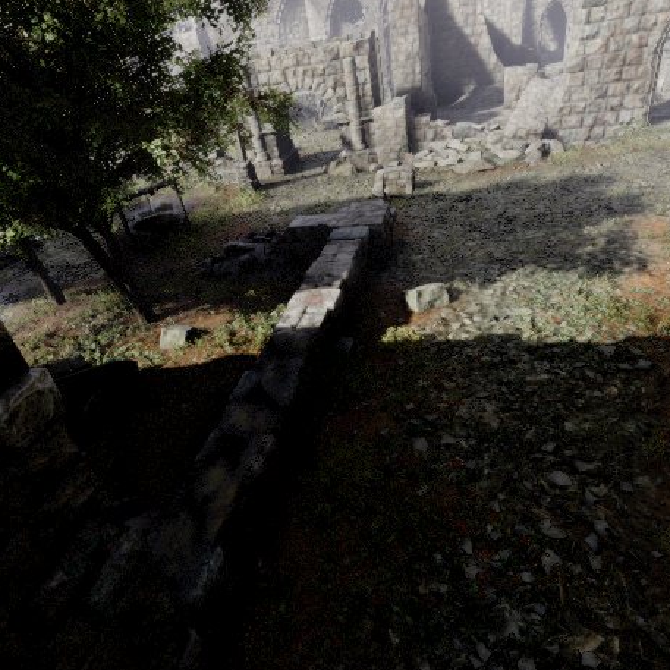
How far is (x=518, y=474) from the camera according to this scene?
5.72m

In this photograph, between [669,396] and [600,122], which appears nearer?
[669,396]

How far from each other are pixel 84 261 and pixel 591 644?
16002mm

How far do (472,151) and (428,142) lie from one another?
1.96m

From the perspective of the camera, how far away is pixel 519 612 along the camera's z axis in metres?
4.45

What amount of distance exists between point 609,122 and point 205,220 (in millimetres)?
15052

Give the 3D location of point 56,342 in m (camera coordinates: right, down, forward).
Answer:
(-6.38, 0.13, 10.59)

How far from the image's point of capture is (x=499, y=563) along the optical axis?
15.9 ft

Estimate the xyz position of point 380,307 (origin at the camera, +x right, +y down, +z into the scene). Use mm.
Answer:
(915, -610, 9670)

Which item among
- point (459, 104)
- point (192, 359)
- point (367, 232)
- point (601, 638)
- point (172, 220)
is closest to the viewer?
point (601, 638)

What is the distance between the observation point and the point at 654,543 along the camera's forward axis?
482cm

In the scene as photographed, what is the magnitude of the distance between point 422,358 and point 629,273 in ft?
15.6

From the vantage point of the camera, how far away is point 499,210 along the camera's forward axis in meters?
13.3

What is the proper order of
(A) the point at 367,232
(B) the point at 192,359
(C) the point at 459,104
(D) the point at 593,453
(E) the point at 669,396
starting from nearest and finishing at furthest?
(D) the point at 593,453, (E) the point at 669,396, (B) the point at 192,359, (A) the point at 367,232, (C) the point at 459,104

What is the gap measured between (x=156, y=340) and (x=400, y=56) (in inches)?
737

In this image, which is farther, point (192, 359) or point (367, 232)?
point (367, 232)

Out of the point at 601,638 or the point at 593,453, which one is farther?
the point at 593,453

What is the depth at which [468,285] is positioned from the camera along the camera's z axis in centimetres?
993

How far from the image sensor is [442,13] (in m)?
24.5

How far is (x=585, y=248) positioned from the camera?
10443 mm

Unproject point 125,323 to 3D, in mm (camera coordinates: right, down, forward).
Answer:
(-4984, -317, 10989)

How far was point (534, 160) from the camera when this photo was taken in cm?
1664

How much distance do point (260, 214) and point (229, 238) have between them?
7.89 ft
